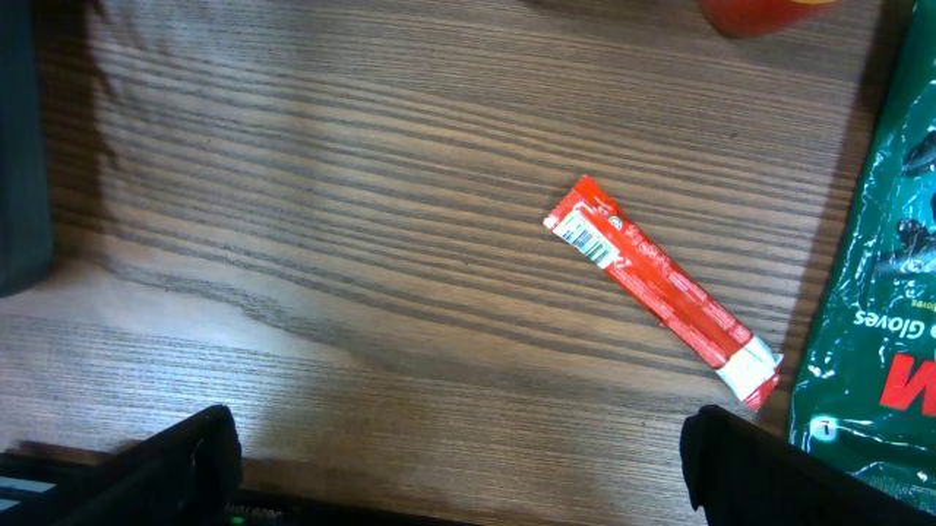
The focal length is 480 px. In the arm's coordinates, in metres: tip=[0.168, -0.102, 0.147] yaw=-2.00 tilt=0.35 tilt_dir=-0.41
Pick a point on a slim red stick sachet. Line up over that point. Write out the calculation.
Slim red stick sachet: pixel (590, 221)
Going straight down, the gripper lands at: (469, 296)
Gap right in the image: about 0.062 m
Gap up in the image: about 0.040 m
Image right, in the arm's axes = (cos(yaw), sin(yaw)) = (cos(-2.00), sin(-2.00)) = (-0.416, -0.909)
Image up, in the arm's axes = (-sin(yaw), cos(yaw)) = (0.909, -0.416)
Move = gap right * image right + gap up * image up = 0.062 * (-0.416, -0.909) + 0.040 * (0.909, -0.416) = (0.011, -0.073) m
Target = tip + move = (0.168, -0.102) + (0.011, -0.073) = (0.179, -0.175) m
Length of the move = sqrt(0.011^2 + (-0.073)^2) = 0.074 m
Lined up before moving (within 0.02 m)? 0.074 >= 0.02, so no
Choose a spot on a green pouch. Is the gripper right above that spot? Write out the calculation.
Green pouch: pixel (863, 411)
Going straight down, the gripper lands at: (469, 296)
Gap right in the image: about 0.208 m
Gap up in the image: about -0.058 m
Image right, in the arm's axes = (cos(yaw), sin(yaw)) = (cos(-2.00), sin(-2.00)) = (-0.416, -0.909)
Image up, in the arm's axes = (-sin(yaw), cos(yaw)) = (0.909, -0.416)
Move = gap right * image right + gap up * image up = 0.208 * (-0.416, -0.909) + (-0.058) * (0.909, -0.416) = (-0.139, -0.165) m
Target = tip + move = (0.168, -0.102) + (-0.139, -0.165) = (0.029, -0.267) m
Length of the move = sqrt((-0.139)^2 + (-0.165)^2) = 0.216 m
Lined up (within 0.02 m)? 0.216 >= 0.02, so no
